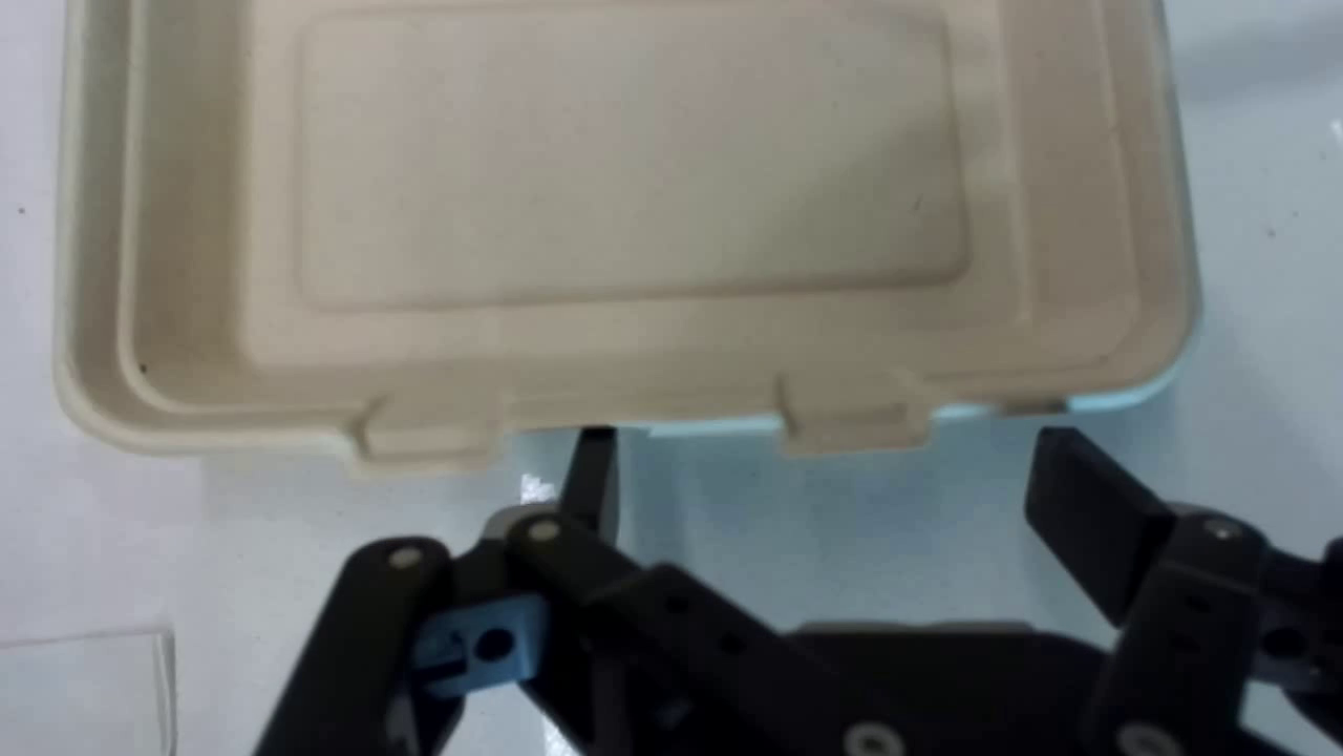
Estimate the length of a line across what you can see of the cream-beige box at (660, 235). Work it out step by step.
Physical size ≈ 25.1 cm
Edges: (59, 235), (1192, 235)
Size in the image = 1192 - 59 = 1133 px
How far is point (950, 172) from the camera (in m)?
0.21
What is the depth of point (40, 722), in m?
0.19
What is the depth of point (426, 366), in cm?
20.1
